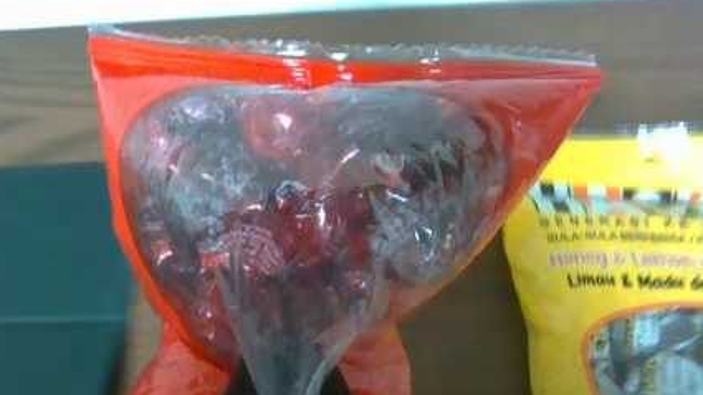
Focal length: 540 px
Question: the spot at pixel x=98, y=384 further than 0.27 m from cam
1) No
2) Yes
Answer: 1

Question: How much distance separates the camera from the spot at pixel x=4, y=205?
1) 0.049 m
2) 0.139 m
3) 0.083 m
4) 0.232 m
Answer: 4

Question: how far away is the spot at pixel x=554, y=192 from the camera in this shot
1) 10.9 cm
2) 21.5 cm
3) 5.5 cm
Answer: 2

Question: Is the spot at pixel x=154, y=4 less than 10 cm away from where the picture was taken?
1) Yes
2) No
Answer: 2

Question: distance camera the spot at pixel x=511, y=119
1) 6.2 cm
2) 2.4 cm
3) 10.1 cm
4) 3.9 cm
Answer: 3

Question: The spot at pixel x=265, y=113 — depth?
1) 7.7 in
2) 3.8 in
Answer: 2

